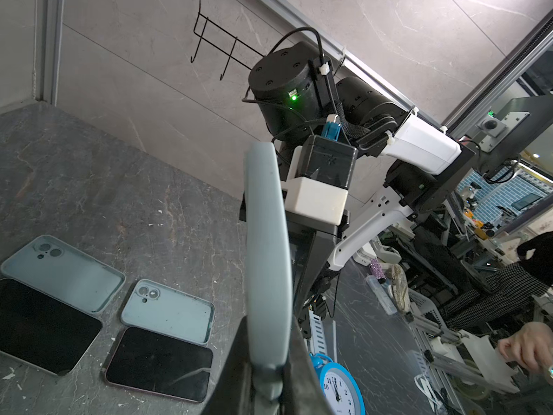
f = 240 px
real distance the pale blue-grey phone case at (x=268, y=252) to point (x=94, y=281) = 0.450 meters
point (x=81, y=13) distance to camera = 0.528 meters
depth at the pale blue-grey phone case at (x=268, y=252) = 0.064 meters
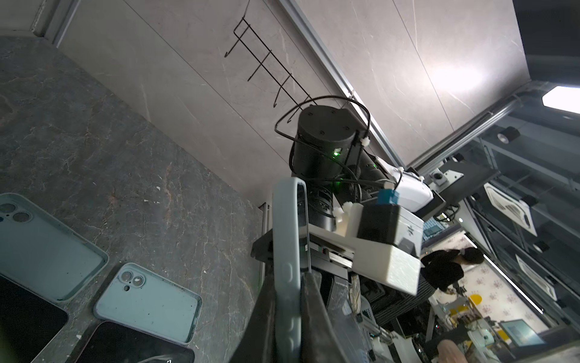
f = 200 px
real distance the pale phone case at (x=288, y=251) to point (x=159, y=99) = 0.698 meters
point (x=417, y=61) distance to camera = 0.607 meters
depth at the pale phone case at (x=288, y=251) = 0.074 meters
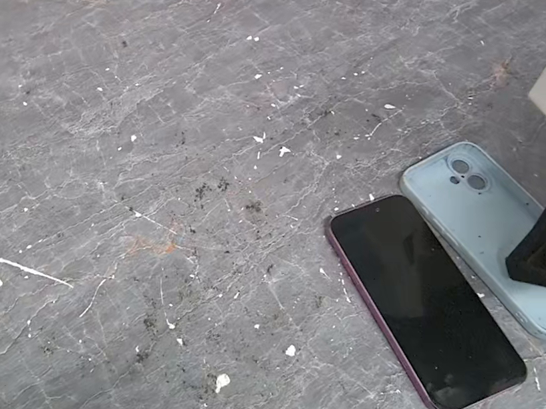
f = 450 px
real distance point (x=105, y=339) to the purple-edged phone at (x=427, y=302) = 0.226 meters
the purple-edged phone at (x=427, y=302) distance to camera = 0.343 meters
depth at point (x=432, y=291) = 0.348 meters
